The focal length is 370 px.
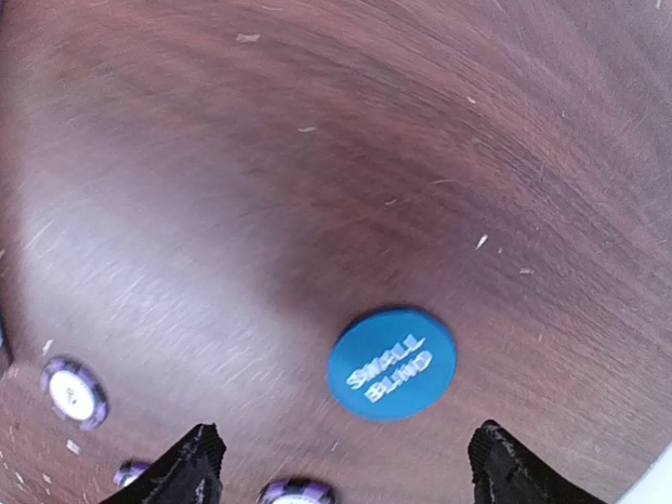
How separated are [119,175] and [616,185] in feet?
0.634

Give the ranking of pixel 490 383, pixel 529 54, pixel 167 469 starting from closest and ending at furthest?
pixel 167 469 < pixel 529 54 < pixel 490 383

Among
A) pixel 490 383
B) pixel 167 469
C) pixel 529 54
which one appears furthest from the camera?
pixel 490 383

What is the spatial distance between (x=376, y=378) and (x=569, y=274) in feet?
0.290

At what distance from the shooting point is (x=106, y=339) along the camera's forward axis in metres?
0.132

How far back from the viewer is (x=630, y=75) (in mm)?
106

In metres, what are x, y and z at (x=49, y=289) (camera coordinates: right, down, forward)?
(-0.125, 0.016, 0.126)

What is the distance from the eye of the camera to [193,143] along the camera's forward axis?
0.113 m

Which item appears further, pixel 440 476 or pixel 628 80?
pixel 440 476

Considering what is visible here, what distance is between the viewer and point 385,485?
0.154 meters

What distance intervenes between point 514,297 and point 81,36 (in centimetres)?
19.7

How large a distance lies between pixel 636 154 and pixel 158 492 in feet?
0.640

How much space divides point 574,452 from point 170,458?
204 mm

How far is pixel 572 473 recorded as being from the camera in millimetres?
161

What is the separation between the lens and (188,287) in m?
0.126

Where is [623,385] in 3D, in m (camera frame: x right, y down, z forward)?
(0.153, 0.072, 0.145)

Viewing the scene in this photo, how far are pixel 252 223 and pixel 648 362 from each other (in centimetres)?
21.1

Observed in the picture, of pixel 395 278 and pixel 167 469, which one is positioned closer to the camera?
pixel 167 469

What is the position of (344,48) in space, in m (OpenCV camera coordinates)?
(0.003, -0.066, 0.106)

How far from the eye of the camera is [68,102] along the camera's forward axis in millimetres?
107

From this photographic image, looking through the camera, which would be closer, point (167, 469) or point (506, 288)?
point (167, 469)

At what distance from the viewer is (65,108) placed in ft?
0.353

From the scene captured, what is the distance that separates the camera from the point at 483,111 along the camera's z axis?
11.2cm
